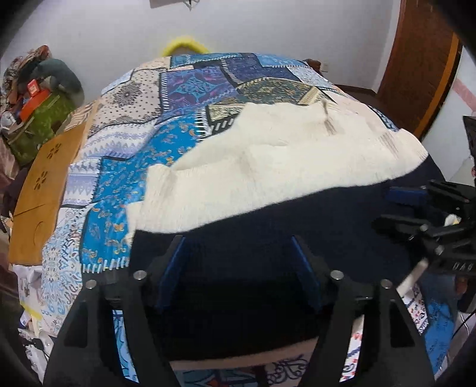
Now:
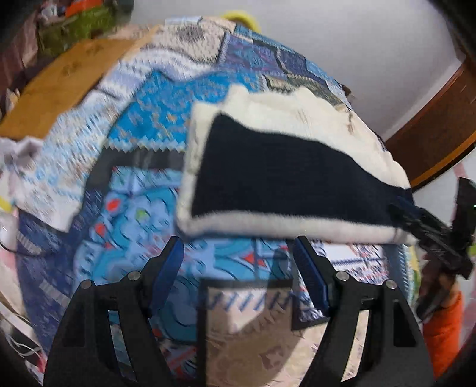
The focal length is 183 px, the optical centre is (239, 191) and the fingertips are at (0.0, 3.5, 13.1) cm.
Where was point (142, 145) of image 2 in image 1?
[105, 267]
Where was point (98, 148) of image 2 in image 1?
[79, 274]
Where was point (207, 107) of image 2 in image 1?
[133, 213]
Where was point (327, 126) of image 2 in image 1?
[290, 148]
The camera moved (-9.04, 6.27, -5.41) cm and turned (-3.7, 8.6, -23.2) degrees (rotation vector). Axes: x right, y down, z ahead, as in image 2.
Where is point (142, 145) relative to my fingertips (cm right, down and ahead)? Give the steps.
Match in image 1: (105, 267)
Lens distortion: too large to triangulate
Estimated depth ~ 20.0 cm
Right of the camera ~ -12.0 cm
Down from the camera ~ -5.8 cm
From the fingertips = (right, down, depth) - fingertips = (-12.0, -5.8, 20.0) - (0.0, 3.5, 13.1) = (-12.0, -9.3, 6.9) cm
Between the fingers? no
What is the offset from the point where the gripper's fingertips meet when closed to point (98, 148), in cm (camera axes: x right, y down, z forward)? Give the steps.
Match in image 1: (79, 274)
Lens distortion: too large to triangulate
Estimated depth ~ 18.4 cm
Right of the camera ~ -18.5 cm
Down from the camera ~ -5.7 cm
From the fingertips = (right, down, depth) - fingertips = (-18.5, -5.7, 18.4) - (0.0, 3.5, 13.1) = (-18.5, -9.2, 5.3) cm
Between the fingers? no
